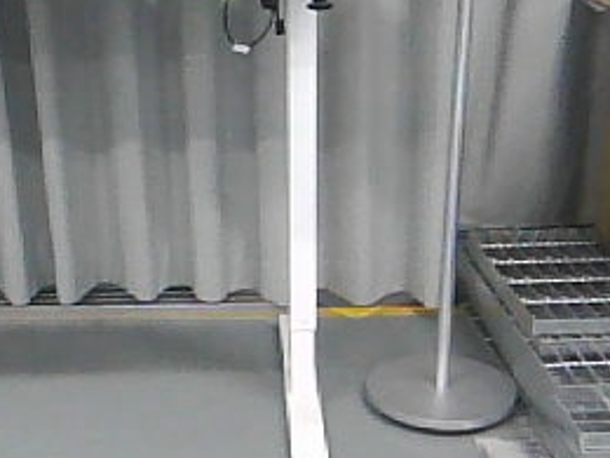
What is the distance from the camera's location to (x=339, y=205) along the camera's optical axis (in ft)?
8.255

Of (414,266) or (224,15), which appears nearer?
(224,15)

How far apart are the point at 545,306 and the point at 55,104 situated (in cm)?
105.0

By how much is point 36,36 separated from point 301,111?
0.685 metres

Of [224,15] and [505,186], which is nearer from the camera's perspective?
[224,15]

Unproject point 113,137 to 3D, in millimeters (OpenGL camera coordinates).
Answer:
(-396, 189, -2406)

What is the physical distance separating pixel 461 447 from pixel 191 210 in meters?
0.814

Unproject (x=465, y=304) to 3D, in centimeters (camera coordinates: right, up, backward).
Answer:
(35.1, -16.7, -256.2)

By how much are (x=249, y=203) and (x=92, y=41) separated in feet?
1.545

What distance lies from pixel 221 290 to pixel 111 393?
1.454ft

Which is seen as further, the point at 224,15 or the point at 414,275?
the point at 414,275

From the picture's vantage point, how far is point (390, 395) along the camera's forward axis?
2126 mm

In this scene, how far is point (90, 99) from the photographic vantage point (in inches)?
94.20

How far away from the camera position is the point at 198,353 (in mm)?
2345

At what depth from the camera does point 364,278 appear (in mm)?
2535

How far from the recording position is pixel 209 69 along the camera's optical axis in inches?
93.49

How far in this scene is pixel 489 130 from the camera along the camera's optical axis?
8.543ft

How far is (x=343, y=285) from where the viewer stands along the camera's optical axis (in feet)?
8.446

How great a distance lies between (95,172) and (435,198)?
0.718 meters

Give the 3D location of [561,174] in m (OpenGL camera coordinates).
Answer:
(0.574, 0.118, -2.667)

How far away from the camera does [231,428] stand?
6.704 feet
